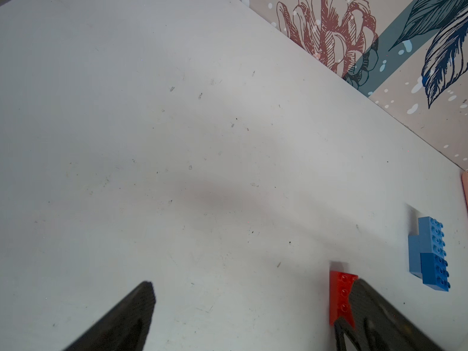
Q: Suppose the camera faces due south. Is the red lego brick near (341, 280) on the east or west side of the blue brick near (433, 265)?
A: east
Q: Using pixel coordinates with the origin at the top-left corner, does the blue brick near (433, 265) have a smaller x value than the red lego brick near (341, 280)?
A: no
